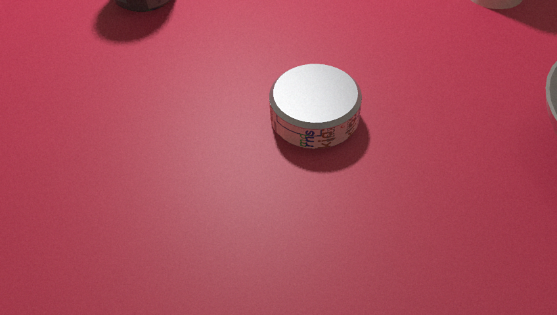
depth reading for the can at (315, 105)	18.0 inches.
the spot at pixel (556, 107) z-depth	18.1 inches.
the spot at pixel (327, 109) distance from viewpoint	17.9 inches.
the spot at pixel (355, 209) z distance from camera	16.9 inches.
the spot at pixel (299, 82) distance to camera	18.8 inches.
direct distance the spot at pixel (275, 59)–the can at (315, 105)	4.7 inches.
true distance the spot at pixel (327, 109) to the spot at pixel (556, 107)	8.1 inches.
